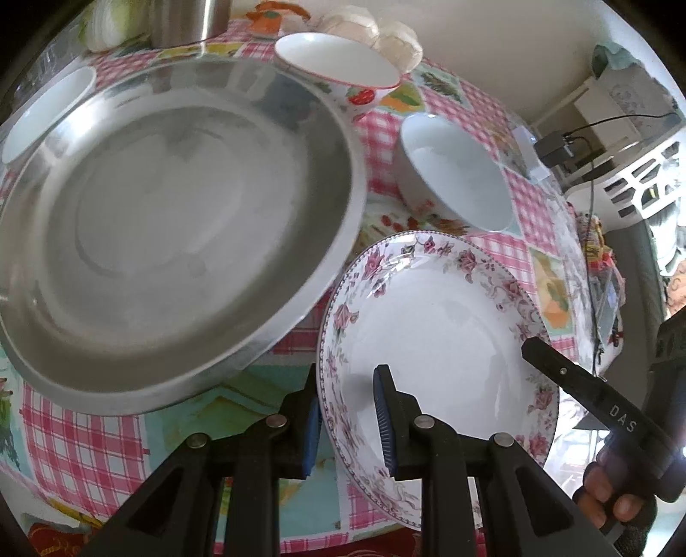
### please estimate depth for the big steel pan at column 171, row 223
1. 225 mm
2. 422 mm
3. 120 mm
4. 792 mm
3. 120 mm

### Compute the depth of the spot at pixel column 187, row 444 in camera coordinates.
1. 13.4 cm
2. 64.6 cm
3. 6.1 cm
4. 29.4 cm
3. 6.1 cm

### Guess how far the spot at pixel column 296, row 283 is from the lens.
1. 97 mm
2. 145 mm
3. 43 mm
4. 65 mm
1. 97 mm

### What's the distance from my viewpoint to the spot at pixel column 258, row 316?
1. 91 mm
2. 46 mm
1. 91 mm

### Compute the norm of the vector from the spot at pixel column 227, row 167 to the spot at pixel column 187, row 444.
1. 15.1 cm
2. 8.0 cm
1. 15.1 cm

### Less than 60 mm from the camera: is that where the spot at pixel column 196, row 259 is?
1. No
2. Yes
1. No

